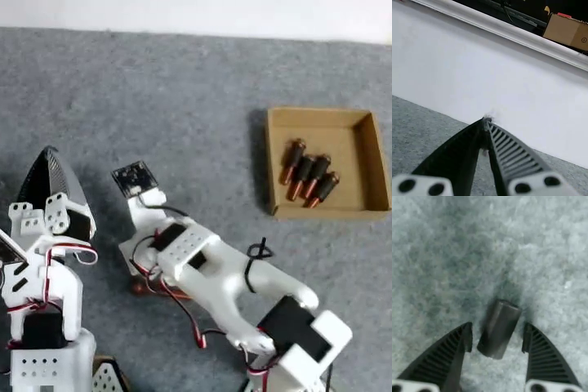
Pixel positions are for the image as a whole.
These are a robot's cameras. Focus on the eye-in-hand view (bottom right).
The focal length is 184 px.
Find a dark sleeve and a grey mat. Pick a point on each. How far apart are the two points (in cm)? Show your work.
Dark sleeve: at (500, 320), depth: about 11.5 cm
Grey mat: at (412, 257), depth: about 13.0 cm
Gap across the image: about 7.4 cm
Depth gap = 13.0 - 11.5 = 1.5 cm
Total distance = sqrt(gap across the image^2 + depth gap^2) = sqrt(7.4^2 + 1.5^2) = 7.6 cm
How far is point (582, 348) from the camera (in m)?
0.119
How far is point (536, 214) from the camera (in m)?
0.117
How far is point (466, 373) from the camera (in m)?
0.130
